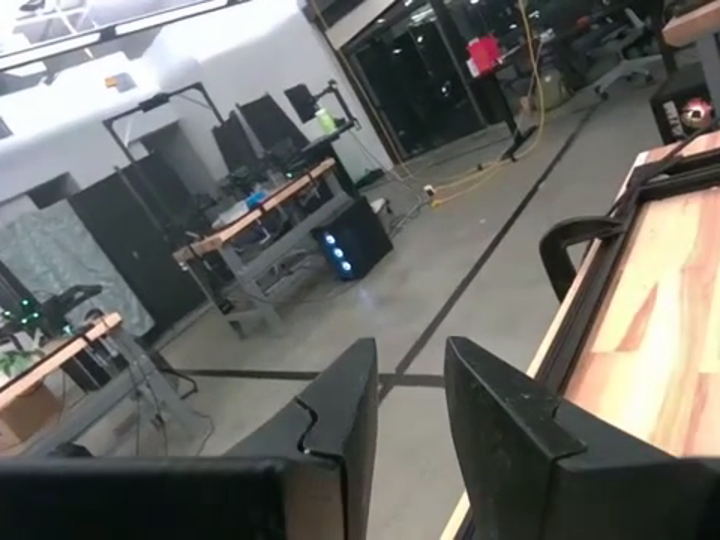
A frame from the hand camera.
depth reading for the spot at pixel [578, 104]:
463 centimeters
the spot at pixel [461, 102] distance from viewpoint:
518 centimeters
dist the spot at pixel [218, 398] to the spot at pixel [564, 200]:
252 centimeters
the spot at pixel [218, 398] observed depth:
316 centimeters
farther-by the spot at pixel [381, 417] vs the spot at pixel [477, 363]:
194 centimeters
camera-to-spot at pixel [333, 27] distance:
528 centimeters
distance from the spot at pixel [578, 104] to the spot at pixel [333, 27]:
268 centimeters
